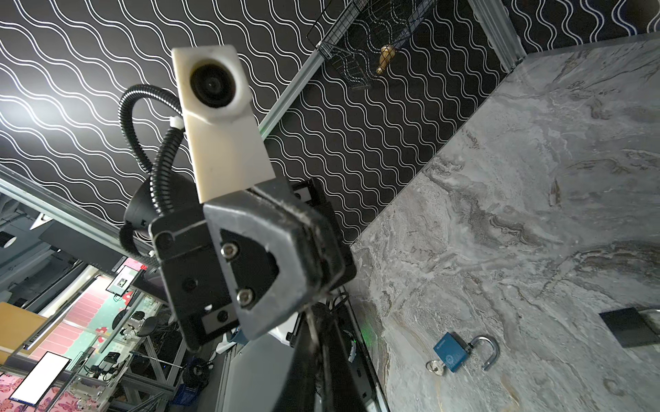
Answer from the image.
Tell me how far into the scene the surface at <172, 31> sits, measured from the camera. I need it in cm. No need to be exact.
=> Close to 48 centimetres.
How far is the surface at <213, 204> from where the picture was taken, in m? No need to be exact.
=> Looks like 0.10 metres.
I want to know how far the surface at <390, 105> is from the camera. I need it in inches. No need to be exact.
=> I'd say 25 inches.
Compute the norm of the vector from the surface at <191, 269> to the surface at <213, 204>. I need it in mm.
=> About 39 millimetres, straight-line.
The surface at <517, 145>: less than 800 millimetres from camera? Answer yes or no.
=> Yes.
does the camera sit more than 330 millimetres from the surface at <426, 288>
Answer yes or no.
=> Yes.
